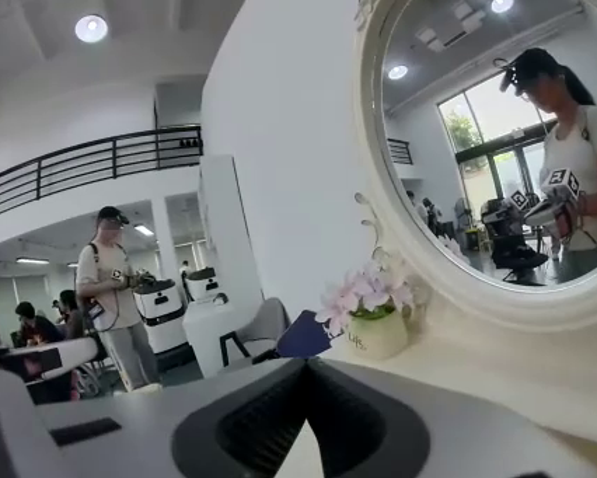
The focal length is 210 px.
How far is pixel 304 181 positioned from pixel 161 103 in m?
4.628

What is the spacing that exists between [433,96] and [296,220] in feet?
1.954

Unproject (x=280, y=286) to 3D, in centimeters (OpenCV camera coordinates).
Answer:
(-9.8, 26.2, 114.4)

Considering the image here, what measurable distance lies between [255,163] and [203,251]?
3.107 m

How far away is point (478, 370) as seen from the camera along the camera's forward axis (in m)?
0.217

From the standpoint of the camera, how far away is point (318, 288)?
757 millimetres

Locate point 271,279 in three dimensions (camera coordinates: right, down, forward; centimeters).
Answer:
(-17.0, 25.0, 128.5)

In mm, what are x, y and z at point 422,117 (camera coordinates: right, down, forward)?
(226, -230, 333)

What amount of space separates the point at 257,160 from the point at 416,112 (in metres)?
0.893

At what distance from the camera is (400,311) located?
357 mm

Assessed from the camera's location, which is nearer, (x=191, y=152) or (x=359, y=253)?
(x=359, y=253)

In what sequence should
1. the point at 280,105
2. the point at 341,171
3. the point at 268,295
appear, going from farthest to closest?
the point at 268,295 > the point at 280,105 > the point at 341,171

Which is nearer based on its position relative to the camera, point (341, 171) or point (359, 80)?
point (359, 80)

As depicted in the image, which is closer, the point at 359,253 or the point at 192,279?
the point at 359,253

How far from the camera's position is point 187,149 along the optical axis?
3477 mm

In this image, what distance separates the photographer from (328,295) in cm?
32.0

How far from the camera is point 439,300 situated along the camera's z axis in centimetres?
32.9

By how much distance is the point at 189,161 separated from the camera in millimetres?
3473

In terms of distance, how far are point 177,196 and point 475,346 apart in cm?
386.3

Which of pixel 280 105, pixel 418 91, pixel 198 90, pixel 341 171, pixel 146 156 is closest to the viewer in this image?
pixel 418 91

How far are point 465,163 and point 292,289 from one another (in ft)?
2.812

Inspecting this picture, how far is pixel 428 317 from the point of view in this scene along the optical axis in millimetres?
349

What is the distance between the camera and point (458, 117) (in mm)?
279
